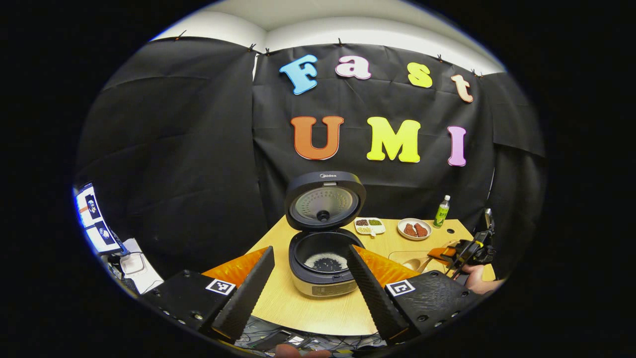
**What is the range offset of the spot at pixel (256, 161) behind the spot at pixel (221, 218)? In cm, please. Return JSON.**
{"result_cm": 21.0}

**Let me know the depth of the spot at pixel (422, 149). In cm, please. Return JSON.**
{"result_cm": 76.6}

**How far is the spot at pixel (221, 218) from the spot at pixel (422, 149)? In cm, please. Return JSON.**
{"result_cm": 125.3}

